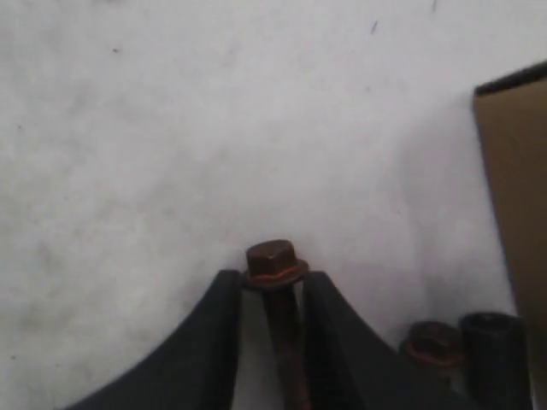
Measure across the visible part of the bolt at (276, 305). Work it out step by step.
Actual size ≈ 3.9 cm
Edge pixels: (276, 240), (278, 376)
Size in the image = √((278 - 276)² + (376 - 240)²) = 136 px
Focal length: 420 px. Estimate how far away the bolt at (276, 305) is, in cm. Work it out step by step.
Distance = focal length · actual size / size in the image = 420 · 3.9 / 136 = 12.0 cm
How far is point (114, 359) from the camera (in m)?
0.131
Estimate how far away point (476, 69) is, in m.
0.140
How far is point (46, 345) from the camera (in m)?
0.128
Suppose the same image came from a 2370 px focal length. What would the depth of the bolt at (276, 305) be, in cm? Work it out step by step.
Distance = focal length · actual size / size in the image = 2370 · 3.9 / 136 = 68.0 cm
